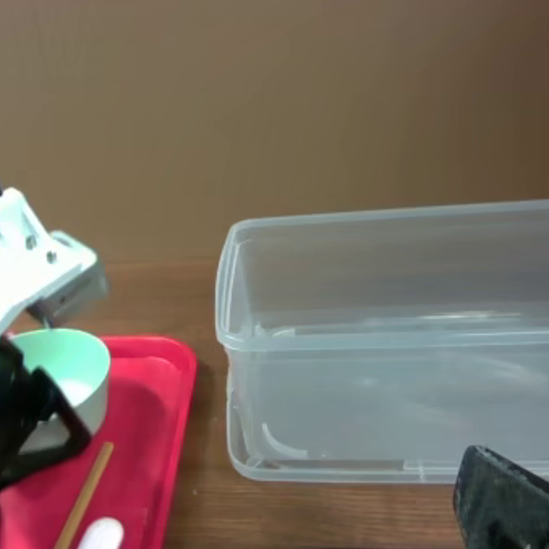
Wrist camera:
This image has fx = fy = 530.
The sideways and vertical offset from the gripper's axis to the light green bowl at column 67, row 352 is 10.4 centimetres to the left and 14.2 centimetres down.
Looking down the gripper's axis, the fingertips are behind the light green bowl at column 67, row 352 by 26.2 centimetres.
